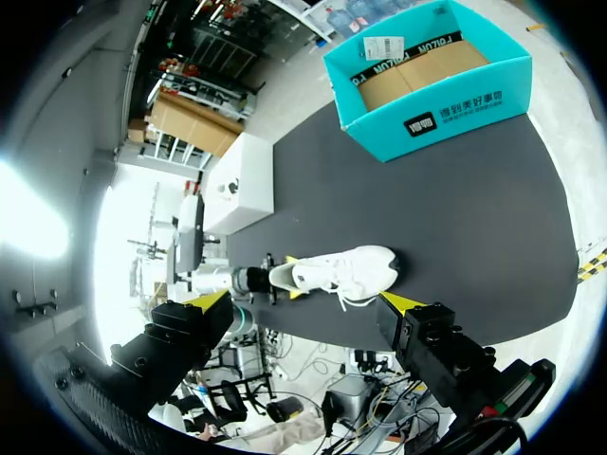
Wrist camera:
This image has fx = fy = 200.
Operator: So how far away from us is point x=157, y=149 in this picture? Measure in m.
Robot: approx. 3.65 m
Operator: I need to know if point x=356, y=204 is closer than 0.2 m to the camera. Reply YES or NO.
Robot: NO
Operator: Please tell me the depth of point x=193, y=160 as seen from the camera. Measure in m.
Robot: approx. 4.75 m
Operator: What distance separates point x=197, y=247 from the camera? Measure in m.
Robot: approx. 1.57 m
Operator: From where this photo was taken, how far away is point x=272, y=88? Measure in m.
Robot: approx. 2.77 m
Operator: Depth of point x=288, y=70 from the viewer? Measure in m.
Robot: approx. 2.54 m
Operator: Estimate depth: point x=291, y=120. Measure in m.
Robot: approx. 2.18 m
